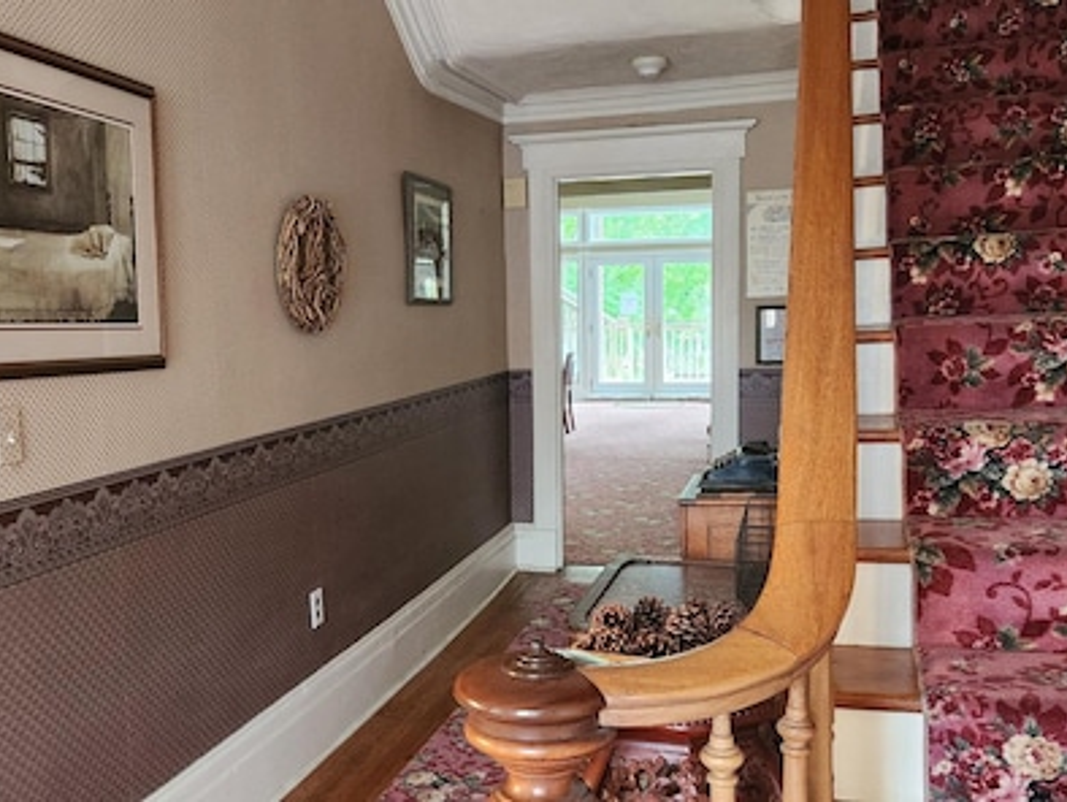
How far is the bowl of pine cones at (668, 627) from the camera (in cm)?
185.9
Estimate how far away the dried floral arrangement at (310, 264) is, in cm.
288.2
